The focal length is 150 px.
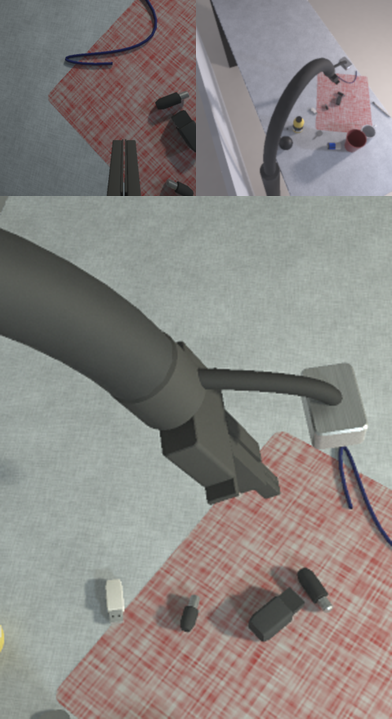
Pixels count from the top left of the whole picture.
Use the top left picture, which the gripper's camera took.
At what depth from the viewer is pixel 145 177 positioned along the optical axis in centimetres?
20.4

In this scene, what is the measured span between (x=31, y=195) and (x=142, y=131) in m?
0.201

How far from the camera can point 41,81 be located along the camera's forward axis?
261 millimetres

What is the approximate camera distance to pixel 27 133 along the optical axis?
26.4cm

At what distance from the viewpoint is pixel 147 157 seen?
0.204 metres

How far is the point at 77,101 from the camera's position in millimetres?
240

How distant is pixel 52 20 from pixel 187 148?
0.964 feet

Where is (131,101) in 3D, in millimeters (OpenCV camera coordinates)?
(52, 6, 213)

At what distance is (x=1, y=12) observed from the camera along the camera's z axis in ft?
0.958

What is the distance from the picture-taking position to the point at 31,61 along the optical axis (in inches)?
10.59

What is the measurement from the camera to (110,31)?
0.228 metres

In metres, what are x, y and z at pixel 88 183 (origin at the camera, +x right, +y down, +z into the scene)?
(-0.011, 0.128, 0.229)

